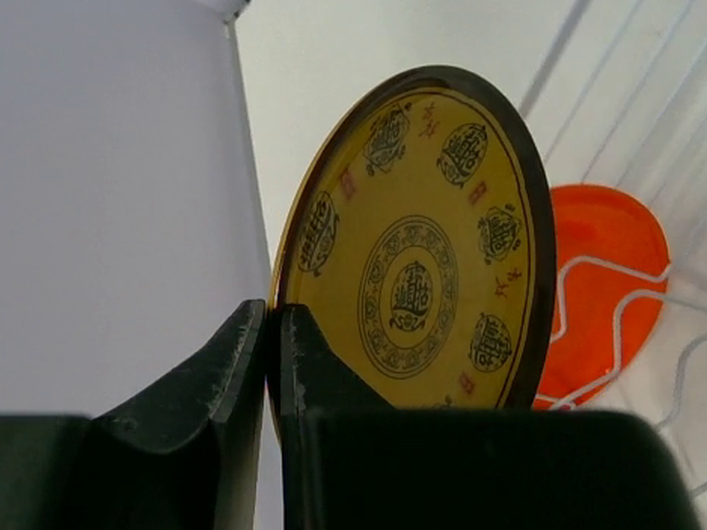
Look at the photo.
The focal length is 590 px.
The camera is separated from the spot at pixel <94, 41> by 0.64 m.
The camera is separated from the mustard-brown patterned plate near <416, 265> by 0.19 m.
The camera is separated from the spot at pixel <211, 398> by 0.09 m.
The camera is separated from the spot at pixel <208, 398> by 0.09 m.
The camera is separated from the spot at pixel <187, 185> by 0.65 m.
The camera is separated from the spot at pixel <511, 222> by 0.21 m.
